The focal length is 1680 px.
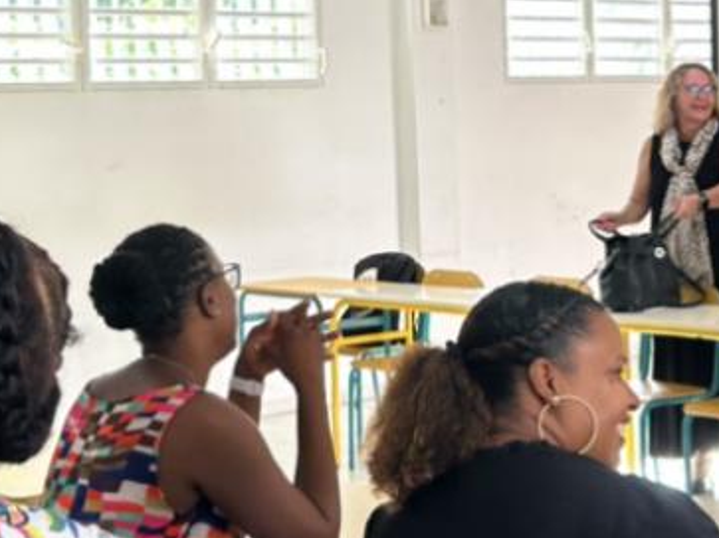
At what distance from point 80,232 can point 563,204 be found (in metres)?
3.08

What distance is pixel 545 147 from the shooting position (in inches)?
385

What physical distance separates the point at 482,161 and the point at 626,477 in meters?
7.51

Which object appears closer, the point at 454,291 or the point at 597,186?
the point at 454,291

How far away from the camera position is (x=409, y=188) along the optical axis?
363 inches

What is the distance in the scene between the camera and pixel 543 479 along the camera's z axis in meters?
1.98

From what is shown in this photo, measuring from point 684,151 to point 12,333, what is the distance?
4.90m

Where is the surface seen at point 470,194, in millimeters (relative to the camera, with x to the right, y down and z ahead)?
(626, -419, 9414)

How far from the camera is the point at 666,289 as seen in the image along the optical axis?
19.0ft

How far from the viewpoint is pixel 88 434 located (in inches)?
105

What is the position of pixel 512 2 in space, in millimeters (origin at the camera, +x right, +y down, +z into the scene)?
(877, -1529, 9532)

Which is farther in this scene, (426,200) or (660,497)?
(426,200)

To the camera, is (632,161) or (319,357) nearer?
(319,357)

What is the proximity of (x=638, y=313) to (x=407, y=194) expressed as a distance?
3678 mm

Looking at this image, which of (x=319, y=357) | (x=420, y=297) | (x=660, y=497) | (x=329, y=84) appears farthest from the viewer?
(x=329, y=84)

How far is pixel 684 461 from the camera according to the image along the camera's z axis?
6.17m

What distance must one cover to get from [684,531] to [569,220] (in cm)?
806

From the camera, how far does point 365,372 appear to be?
8.11 meters

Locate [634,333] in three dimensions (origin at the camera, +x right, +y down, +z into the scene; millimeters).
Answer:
(981, 228, 5966)

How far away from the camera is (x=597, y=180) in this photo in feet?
33.0

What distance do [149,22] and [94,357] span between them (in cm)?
168

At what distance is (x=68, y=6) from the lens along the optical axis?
810cm

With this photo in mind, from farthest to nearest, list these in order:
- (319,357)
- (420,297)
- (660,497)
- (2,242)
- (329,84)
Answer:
(329,84) → (420,297) → (319,357) → (660,497) → (2,242)
